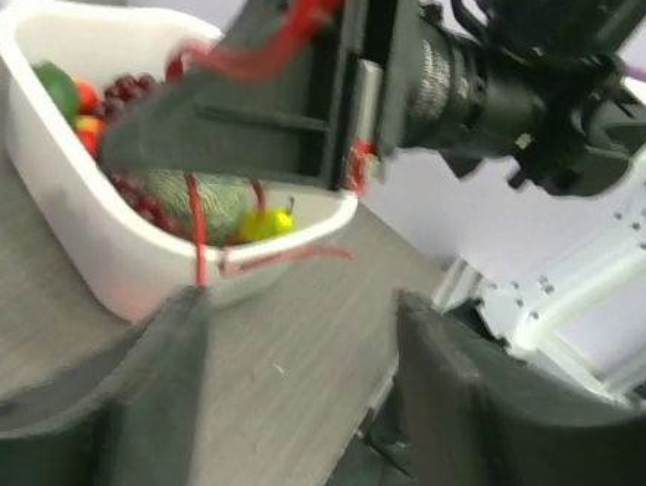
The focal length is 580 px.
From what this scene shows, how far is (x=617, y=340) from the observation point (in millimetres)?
839

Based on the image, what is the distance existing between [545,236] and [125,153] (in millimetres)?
758

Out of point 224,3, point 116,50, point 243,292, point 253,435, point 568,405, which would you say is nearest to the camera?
point 568,405

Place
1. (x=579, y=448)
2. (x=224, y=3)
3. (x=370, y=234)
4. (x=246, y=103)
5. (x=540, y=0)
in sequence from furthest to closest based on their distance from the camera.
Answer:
1. (x=224, y=3)
2. (x=370, y=234)
3. (x=540, y=0)
4. (x=246, y=103)
5. (x=579, y=448)

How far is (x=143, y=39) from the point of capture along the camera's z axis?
0.658 meters

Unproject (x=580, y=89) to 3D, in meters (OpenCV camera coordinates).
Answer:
(0.126, -0.075, 0.280)

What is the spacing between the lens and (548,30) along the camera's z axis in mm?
242

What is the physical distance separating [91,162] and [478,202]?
1.919 feet

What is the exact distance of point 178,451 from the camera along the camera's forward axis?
0.115 metres

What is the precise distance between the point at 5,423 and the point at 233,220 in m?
0.512

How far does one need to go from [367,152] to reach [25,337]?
388mm

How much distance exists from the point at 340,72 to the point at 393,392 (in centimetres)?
48.5

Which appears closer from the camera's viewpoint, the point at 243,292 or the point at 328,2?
the point at 328,2

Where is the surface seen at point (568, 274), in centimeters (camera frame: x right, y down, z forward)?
(22.2, 2.8, 52.5)

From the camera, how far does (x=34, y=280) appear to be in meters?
0.517

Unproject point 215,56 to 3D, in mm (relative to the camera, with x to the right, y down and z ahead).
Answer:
(-38, -66, 203)

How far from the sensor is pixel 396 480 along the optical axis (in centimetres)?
57.2

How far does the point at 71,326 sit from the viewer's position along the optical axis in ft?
1.662

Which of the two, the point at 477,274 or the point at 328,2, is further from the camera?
the point at 477,274

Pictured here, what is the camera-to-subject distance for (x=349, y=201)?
58.1 cm

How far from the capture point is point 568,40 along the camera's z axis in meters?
0.244

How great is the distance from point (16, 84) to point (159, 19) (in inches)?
8.59

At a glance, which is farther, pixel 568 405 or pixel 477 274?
pixel 477 274
